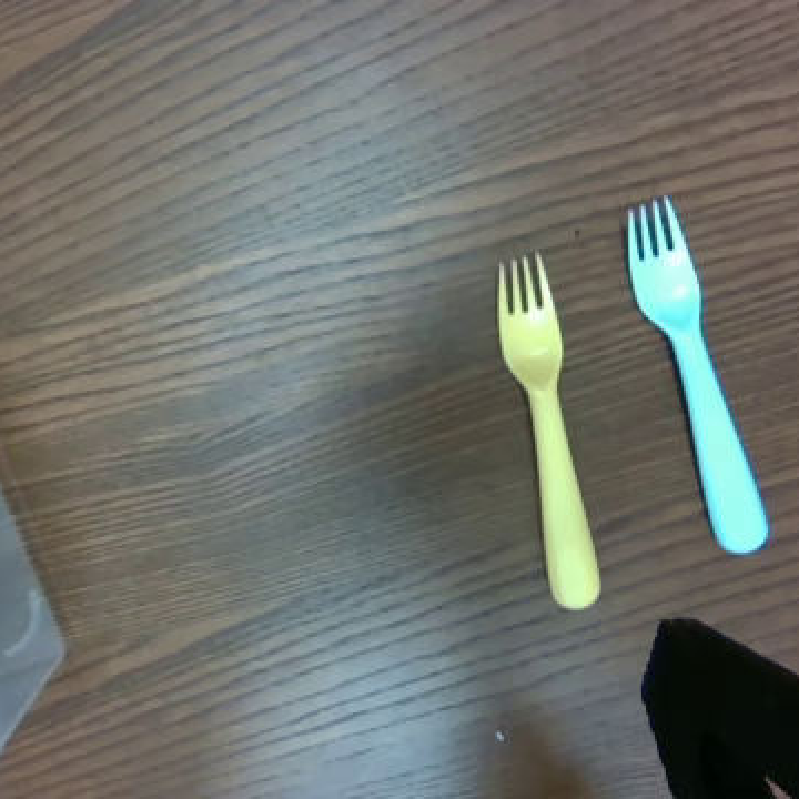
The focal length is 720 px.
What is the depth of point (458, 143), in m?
0.309
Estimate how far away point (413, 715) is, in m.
0.351
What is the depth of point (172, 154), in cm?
32.4
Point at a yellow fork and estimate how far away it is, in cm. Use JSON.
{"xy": [529, 329], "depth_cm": 30.9}
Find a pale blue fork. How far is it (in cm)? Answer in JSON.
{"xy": [662, 265], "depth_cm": 29.8}
